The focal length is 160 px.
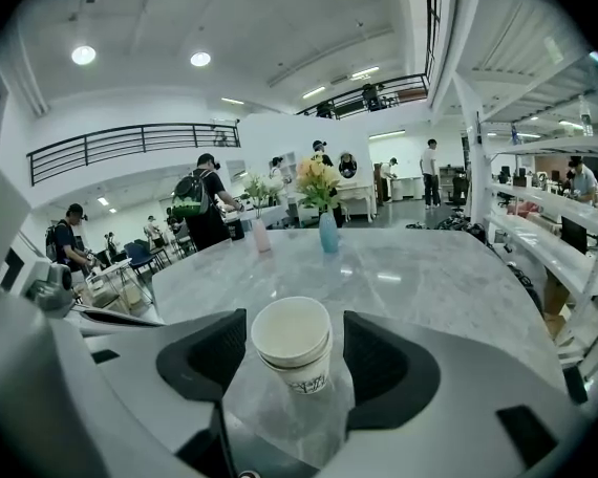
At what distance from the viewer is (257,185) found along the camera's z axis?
1.727 ft

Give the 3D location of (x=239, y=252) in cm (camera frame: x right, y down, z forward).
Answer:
(-25.8, 5.8, 66.1)

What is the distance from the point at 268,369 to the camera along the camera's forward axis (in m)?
0.177

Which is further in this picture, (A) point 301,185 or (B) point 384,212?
(B) point 384,212

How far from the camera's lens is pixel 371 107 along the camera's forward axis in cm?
374.5

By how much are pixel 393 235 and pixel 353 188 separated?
300.6 cm

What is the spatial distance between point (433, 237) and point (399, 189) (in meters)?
5.287

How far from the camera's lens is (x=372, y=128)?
384.9cm

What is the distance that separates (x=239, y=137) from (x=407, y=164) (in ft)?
17.621

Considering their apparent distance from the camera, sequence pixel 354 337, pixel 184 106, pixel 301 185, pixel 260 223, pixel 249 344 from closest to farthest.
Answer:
pixel 354 337 < pixel 249 344 < pixel 301 185 < pixel 260 223 < pixel 184 106

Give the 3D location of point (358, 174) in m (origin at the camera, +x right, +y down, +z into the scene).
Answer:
(1.350, -1.453, 3.330)

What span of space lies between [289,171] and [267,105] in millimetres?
3780

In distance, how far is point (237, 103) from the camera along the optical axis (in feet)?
14.479

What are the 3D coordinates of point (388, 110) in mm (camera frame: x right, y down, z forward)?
(2596, -3631, 3430)

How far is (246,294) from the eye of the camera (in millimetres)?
358

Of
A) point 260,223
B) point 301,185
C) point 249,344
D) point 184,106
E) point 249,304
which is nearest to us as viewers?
point 249,344

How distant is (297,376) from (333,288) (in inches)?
8.79

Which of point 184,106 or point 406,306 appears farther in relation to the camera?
point 184,106

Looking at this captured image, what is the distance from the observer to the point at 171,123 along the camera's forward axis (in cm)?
293.5

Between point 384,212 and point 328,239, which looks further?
point 384,212

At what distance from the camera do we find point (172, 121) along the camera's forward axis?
2.955m

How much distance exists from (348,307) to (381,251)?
243 mm

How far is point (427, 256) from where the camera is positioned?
347 millimetres
